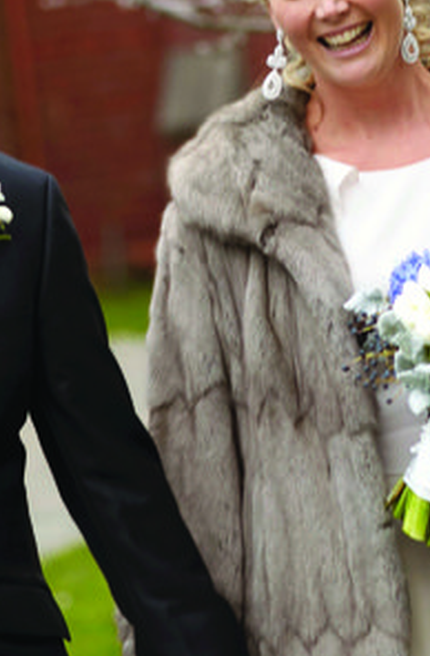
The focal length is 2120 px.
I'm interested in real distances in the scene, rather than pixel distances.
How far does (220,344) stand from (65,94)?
43.1 ft

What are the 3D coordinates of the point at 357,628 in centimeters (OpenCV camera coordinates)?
(23, 49, 344)

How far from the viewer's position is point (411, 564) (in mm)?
3540

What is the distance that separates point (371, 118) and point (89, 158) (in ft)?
42.8

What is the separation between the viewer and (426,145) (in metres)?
3.69

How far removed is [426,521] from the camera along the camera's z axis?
3.32 m

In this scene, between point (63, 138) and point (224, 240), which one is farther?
point (63, 138)

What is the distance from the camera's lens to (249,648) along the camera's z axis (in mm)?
3536

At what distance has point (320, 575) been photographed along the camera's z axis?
137 inches

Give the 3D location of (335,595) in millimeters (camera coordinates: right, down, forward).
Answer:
(197, 435, 3465)

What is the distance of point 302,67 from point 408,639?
1.05 meters

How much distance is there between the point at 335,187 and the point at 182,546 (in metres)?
0.70

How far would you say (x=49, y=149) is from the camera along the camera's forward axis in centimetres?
1671

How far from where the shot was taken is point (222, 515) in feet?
11.7

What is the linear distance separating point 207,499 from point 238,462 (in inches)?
3.5

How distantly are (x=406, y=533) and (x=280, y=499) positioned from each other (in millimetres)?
230

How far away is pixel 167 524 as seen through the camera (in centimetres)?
336

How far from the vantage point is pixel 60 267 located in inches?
132

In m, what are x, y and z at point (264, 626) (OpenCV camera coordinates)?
(0.08, 0.49, 3.51)

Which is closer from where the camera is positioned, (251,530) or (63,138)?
(251,530)
